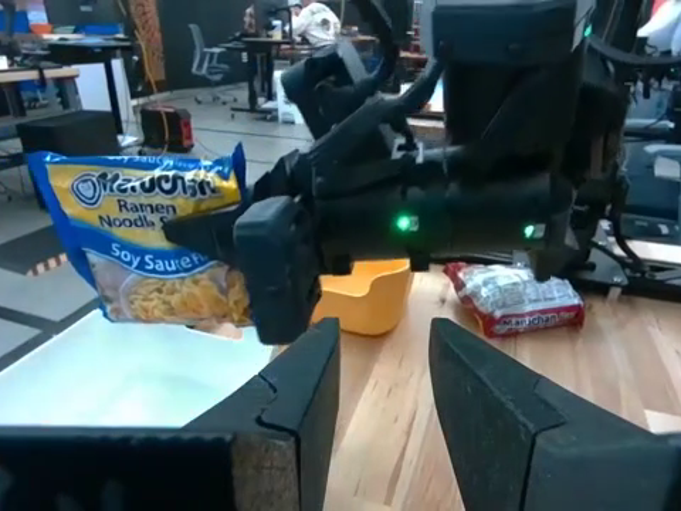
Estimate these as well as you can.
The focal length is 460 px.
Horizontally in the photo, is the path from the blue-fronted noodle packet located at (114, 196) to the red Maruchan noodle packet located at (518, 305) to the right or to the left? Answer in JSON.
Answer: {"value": "right"}
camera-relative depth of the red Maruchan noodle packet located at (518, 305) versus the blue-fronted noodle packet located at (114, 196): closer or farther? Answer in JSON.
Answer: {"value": "farther"}
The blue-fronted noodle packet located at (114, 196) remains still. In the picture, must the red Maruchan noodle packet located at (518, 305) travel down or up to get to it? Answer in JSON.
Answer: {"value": "up"}
